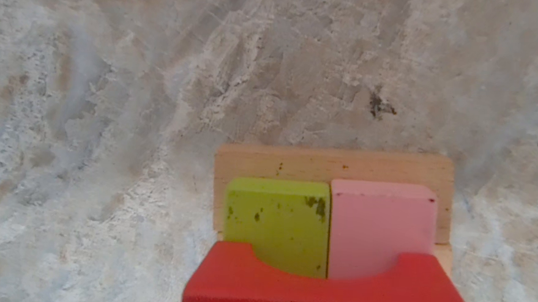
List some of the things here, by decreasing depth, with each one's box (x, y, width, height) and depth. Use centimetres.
- green block: [223, 178, 108, 101]; 11.5 cm
- pink block: [328, 180, 110, 99]; 11.4 cm

